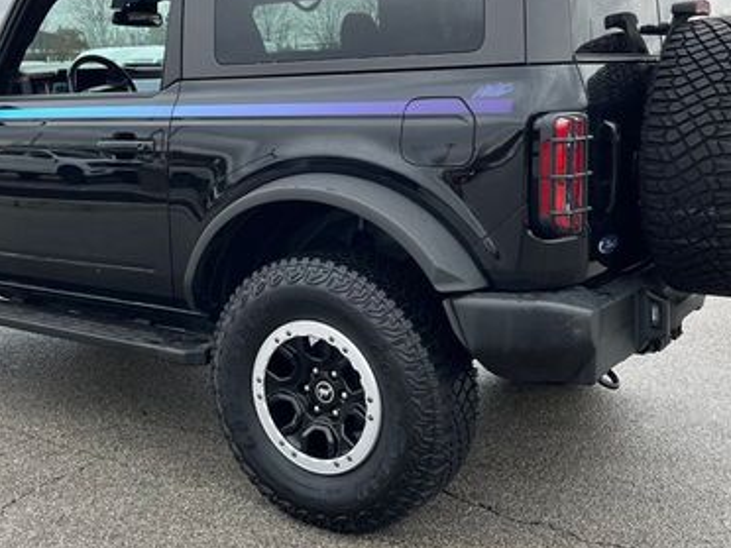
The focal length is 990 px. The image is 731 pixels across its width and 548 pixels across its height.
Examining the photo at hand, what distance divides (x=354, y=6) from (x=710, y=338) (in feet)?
10.3

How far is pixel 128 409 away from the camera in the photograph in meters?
4.31

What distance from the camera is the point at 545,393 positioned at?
4525 millimetres

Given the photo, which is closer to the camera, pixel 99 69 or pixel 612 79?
pixel 612 79

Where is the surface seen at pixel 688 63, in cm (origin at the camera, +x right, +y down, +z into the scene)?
(98, -64, 308)

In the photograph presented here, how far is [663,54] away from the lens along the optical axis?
10.4 ft

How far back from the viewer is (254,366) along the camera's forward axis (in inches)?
129

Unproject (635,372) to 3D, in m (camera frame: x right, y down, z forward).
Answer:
(1.29, 0.47, 4.88)

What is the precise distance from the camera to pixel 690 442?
4000mm

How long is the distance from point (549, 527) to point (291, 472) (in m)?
0.85

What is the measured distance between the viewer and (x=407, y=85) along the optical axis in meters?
3.04

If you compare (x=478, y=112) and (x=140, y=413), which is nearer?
(x=478, y=112)

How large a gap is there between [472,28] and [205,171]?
104 centimetres

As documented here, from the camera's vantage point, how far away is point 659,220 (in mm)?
3091

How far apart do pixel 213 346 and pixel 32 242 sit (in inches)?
41.8

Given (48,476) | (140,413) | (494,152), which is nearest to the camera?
(494,152)

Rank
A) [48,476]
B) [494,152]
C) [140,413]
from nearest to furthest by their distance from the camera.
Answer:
[494,152] < [48,476] < [140,413]

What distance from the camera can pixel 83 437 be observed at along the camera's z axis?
13.1ft

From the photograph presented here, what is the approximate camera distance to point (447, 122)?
2932 mm

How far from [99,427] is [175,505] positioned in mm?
861

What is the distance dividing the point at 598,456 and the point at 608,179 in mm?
1253

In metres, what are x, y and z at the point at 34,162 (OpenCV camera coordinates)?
(-1.32, -0.45, 3.87)

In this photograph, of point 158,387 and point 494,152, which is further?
point 158,387
